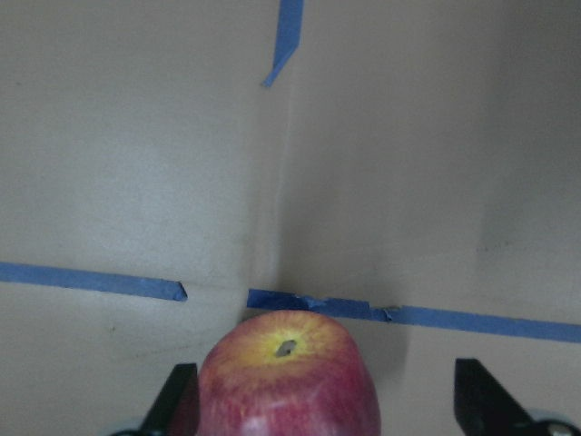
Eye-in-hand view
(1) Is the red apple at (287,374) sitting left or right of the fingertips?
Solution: left
